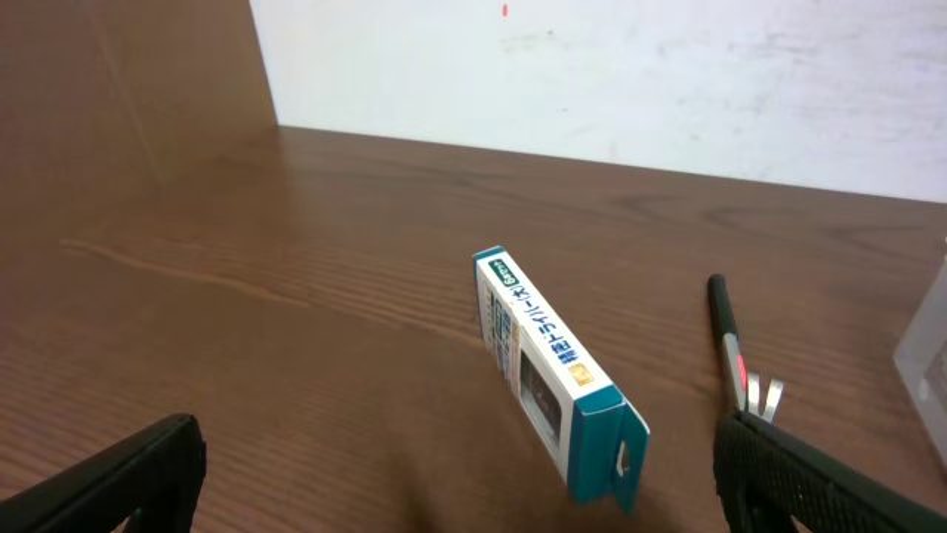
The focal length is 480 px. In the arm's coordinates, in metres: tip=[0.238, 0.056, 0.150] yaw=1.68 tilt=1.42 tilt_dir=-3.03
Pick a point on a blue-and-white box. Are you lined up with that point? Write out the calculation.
Blue-and-white box: at (555, 363)
Where the gripper would land if lowered straight down: below the picture
Offset right in the picture ≈ 0.037 m
Offset up in the picture ≈ 0.102 m
Picture right, in the arm's axes = (cos(yaw), sin(yaw)) = (cos(1.68), sin(1.68)) = (-0.109, 0.994)
Picture up, in the arm's axes = (-sin(yaw), cos(yaw)) = (-0.994, -0.109)
Move = offset right · picture right + offset up · picture up = 0.037 · (-0.109, 0.994) + 0.102 · (-0.994, -0.109) = (-0.105, 0.026) m
Goal = tip + move = (0.238, 0.056) + (-0.105, 0.026) = (0.133, 0.082) m
Length of the move = √((-0.105)² + 0.026²) = 0.108 m
Lined up (within 0.02 m)? 0.108 ≥ 0.02, so no
